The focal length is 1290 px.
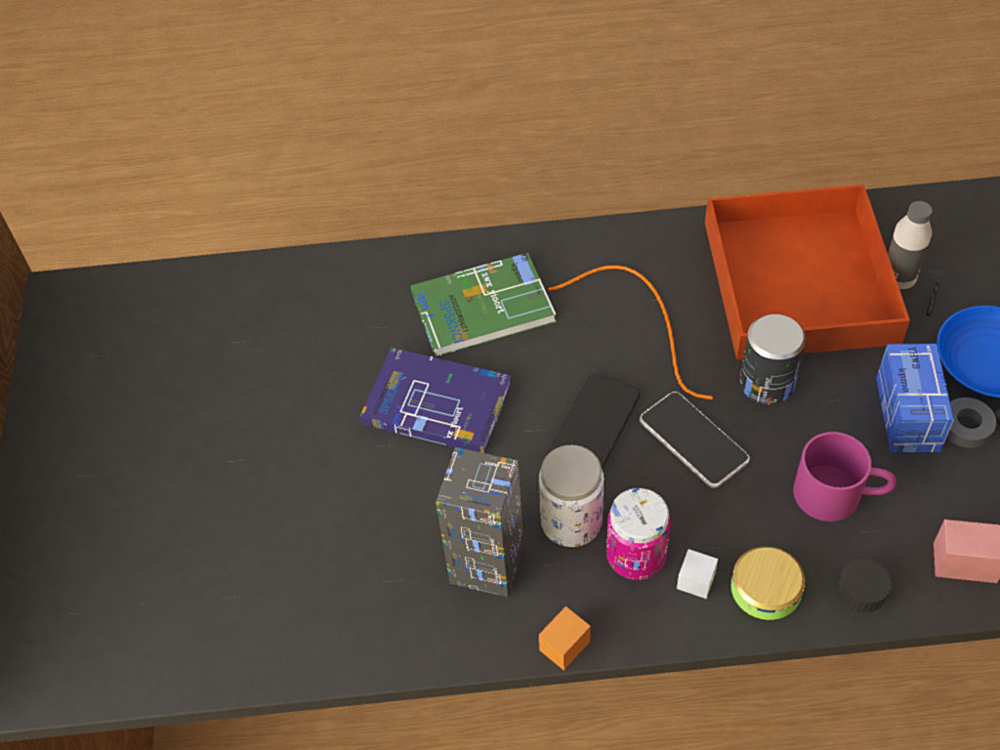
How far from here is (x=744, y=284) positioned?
1.86m

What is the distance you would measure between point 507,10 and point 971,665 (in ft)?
6.80

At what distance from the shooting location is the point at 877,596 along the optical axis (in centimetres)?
154.1

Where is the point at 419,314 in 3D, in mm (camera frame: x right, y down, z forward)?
(-116, -86, 1857)

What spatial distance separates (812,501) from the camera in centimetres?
161.2

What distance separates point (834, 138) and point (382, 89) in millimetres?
1146

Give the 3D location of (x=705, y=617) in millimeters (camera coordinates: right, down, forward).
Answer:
(248, 293, 1564)

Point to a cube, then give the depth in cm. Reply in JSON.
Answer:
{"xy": [697, 573], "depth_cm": 155.8}

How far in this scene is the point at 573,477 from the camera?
1.54m

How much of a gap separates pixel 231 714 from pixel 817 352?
0.91m

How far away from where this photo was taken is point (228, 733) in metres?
2.36

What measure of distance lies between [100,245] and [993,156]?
214.2cm

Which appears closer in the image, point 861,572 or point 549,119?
point 861,572

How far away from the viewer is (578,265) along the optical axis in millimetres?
1897

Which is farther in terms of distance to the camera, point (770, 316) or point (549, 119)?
point (549, 119)

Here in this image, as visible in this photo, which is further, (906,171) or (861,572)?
(906,171)

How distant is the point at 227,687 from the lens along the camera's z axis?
1.54 metres

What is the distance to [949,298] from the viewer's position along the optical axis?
1830mm
